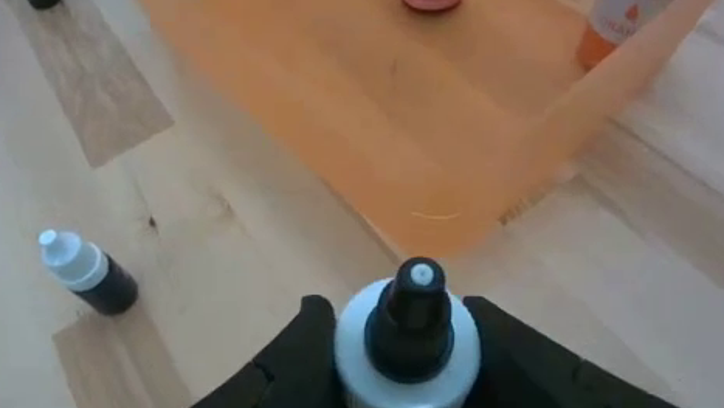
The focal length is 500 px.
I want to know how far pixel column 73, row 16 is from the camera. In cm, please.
About 32.0 cm
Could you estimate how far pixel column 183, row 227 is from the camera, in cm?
About 22.4 cm
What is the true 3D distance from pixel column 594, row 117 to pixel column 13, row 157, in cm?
About 29.1 cm
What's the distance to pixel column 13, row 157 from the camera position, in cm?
About 25.8 cm
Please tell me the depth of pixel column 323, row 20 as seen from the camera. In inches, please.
About 11.5 in
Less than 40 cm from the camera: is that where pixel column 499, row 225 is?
Yes
